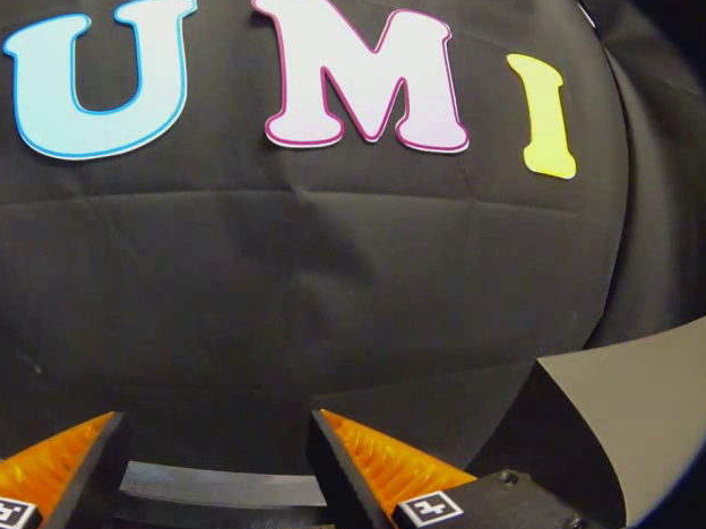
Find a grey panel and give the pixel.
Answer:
(640,401)

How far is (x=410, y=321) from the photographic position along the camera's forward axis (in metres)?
0.660

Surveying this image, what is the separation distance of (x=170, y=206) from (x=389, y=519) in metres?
0.512

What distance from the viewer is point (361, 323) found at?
0.627 m

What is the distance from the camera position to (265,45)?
45.6cm

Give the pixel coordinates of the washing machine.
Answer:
(211, 492)

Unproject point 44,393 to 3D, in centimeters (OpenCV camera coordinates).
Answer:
(-55.2, 28.7, 47.2)

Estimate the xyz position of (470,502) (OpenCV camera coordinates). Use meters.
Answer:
(0.040, 0.069, 0.077)

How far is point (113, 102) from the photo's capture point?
1.321 ft

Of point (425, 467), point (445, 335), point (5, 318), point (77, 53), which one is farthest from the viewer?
point (445, 335)

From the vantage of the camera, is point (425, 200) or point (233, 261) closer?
point (233, 261)

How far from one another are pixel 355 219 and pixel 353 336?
224mm

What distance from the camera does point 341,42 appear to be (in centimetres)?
49.1

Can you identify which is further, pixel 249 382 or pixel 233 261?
pixel 249 382

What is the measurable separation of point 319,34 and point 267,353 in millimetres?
602

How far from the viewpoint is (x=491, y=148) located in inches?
24.70

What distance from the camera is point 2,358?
1.399 ft

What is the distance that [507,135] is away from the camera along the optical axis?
2.071 ft

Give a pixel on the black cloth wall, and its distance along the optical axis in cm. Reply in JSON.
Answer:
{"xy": [211, 277], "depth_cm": 52.2}

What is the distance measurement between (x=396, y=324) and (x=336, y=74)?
481 millimetres
